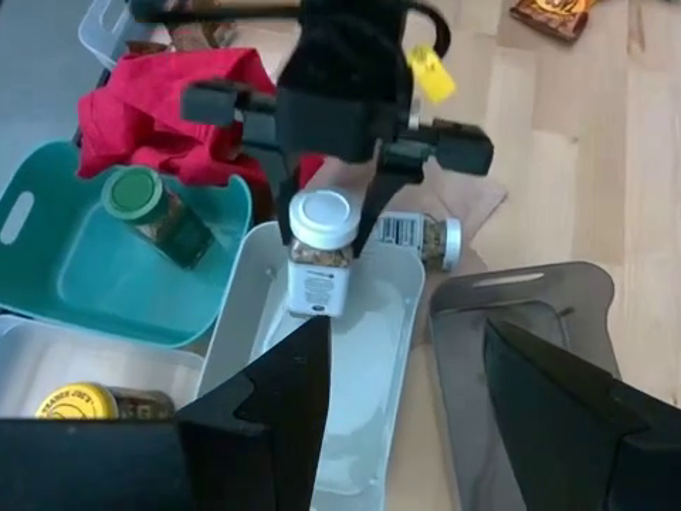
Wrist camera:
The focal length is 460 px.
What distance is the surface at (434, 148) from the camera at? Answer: 26.8 cm
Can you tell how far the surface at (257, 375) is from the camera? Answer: 7.5 cm
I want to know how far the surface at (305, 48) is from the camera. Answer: 22.2 cm
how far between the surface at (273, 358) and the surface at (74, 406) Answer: 27.1 cm
